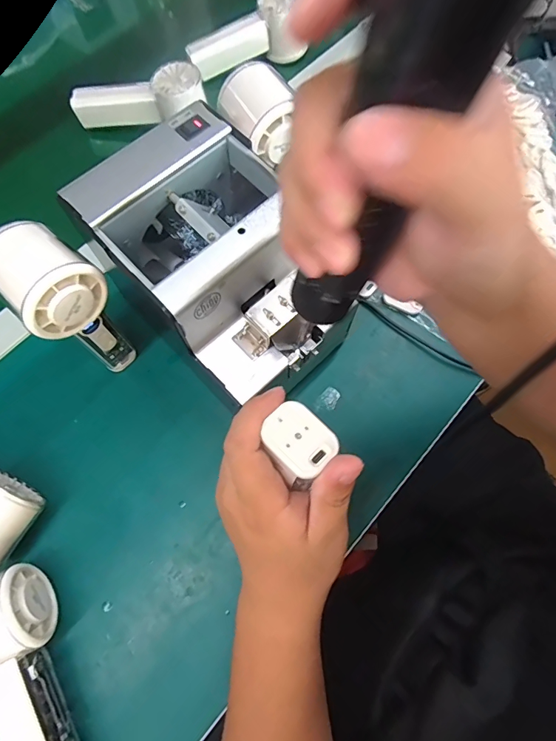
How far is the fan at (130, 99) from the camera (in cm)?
46.6
